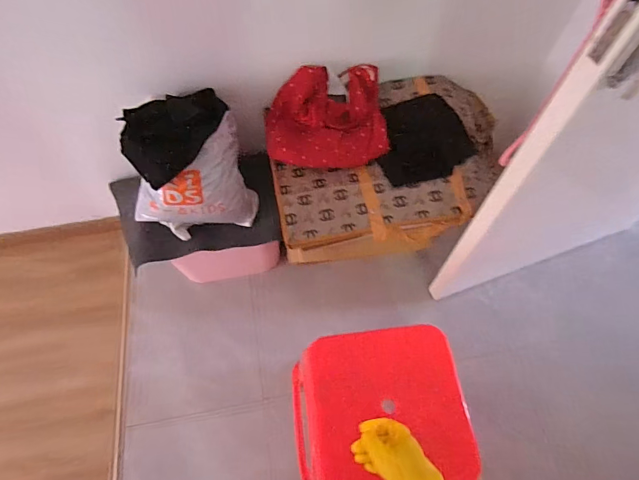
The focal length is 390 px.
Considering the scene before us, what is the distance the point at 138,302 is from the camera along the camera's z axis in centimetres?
126.2

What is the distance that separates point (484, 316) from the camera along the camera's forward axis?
1.277 m

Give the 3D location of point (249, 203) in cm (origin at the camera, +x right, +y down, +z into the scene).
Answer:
(-20.2, -10.7, 112.2)

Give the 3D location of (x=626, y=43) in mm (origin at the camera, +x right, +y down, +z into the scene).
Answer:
(377, -242, 478)

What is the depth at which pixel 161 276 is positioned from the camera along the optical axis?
126.7 cm

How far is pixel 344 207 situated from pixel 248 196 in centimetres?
30.5

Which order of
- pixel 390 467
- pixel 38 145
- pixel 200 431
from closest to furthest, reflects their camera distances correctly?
pixel 390 467 → pixel 200 431 → pixel 38 145

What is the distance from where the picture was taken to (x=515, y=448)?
1126 millimetres

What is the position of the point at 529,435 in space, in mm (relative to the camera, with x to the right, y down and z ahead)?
(611, 569, 1131)

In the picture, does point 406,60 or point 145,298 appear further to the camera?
point 145,298

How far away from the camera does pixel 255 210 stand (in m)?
1.144

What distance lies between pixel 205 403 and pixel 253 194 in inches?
26.10

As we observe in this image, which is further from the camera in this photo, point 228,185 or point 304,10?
point 304,10

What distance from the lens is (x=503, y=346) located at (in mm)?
1244

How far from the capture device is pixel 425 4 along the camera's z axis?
1037 mm

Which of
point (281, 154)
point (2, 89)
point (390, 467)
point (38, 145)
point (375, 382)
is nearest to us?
point (390, 467)

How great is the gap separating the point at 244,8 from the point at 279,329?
106.6 centimetres

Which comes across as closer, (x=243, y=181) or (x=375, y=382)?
(x=375, y=382)

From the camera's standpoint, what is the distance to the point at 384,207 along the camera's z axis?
958 mm

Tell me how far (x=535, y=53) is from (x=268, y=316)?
3.768ft

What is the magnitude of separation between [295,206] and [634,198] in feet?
3.774

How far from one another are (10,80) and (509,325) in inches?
73.32

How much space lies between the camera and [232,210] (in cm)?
105.7
